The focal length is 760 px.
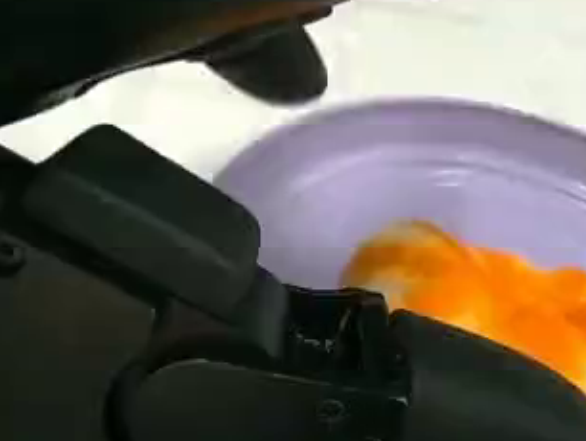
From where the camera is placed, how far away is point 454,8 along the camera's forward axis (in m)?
0.388

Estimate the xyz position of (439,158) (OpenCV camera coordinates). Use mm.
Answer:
(54, -23, 274)

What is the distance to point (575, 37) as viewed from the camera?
385 millimetres

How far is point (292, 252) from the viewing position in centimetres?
23.1

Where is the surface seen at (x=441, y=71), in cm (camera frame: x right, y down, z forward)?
(6.7, -6.8, 33.5)

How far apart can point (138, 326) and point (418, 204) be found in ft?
0.594

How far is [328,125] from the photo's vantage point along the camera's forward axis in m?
0.261

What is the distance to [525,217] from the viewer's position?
0.855 ft

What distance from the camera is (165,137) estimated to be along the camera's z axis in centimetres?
28.0

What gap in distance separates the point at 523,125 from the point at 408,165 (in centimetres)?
4.9

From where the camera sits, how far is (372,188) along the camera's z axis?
0.260 m

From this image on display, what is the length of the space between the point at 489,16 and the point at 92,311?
1.134ft

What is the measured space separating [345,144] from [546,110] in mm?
114

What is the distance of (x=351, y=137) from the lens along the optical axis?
26.5cm

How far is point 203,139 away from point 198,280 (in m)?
0.196

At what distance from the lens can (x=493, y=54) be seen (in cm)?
35.6

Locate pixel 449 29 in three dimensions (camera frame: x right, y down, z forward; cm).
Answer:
(7.8, -9.6, 36.8)
